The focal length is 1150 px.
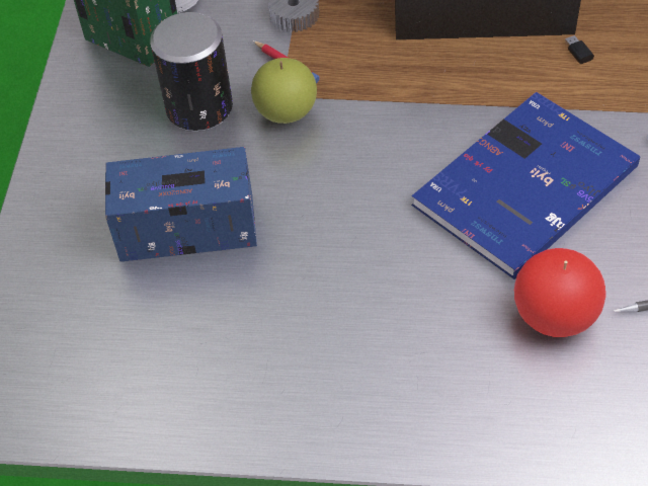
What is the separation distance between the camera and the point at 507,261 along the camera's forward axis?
1.095 m

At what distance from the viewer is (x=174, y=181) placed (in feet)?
3.597

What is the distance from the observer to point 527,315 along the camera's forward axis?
3.386 ft

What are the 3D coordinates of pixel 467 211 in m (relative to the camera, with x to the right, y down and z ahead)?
(0.141, -0.031, 1.133)

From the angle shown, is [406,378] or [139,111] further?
[139,111]

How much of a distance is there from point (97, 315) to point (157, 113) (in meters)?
0.265

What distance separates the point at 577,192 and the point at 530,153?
0.067 meters

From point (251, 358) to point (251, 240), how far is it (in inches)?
5.10

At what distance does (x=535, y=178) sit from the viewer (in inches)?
45.43

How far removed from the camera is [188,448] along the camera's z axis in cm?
101.1

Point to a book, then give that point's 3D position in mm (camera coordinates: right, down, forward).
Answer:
[524, 183], at (200, -59, 1151)

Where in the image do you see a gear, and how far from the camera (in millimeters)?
[294,14], 1309 millimeters

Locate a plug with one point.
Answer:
[579, 50]

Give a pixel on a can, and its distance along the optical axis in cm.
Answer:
[192,71], 116.1 cm

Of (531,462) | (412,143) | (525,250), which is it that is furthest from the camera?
(412,143)

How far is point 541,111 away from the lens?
1207 millimetres

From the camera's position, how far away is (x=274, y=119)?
1211mm

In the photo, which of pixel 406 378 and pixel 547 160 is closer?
pixel 406 378

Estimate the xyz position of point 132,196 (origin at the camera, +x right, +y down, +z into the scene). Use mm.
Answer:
(-183, -44, 1088)

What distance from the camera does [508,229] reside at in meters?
1.118

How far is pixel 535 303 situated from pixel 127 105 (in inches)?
20.33
